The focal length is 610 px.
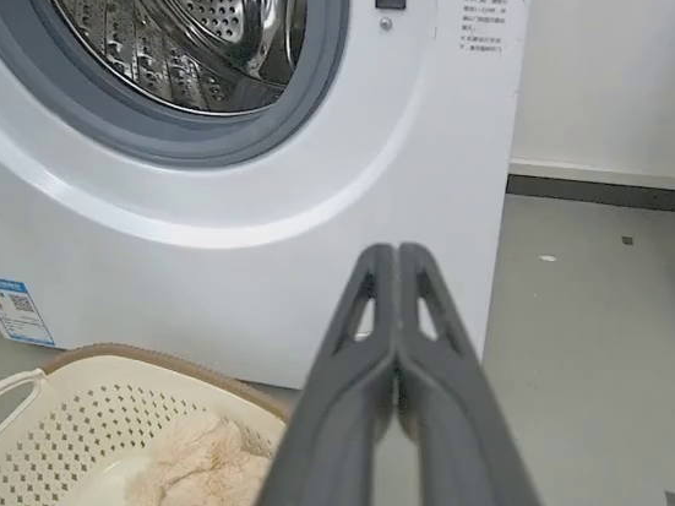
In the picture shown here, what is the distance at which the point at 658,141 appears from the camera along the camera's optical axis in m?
0.922

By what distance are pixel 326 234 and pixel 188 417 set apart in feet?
0.686

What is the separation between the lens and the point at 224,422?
22.47 inches

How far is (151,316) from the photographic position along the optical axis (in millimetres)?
707

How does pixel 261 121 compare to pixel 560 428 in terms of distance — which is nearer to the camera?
pixel 261 121

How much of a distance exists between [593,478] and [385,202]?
0.391 meters

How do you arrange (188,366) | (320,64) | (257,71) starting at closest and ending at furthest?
(320,64) → (188,366) → (257,71)

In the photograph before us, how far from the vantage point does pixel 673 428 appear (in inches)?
26.62

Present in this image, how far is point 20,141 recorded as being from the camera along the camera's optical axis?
61.7 centimetres

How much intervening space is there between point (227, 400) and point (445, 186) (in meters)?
0.290

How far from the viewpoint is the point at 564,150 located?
97.9 cm

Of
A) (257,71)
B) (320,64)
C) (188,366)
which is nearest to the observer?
(320,64)

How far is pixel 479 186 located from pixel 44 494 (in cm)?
52.6

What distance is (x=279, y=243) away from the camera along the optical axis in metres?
0.580

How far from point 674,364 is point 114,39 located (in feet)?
2.625

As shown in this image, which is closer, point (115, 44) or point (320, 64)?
point (320, 64)

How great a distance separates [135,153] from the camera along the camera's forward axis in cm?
58.7

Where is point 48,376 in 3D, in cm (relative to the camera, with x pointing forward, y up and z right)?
(60.6, -11.8, -27.8)

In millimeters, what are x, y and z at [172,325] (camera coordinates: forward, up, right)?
(705, -81, -187)

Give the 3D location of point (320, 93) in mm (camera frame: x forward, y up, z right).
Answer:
(492, 131, -14)

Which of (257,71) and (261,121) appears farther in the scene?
(257,71)

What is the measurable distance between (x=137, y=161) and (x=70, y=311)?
25.1 cm

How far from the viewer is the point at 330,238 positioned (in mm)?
560
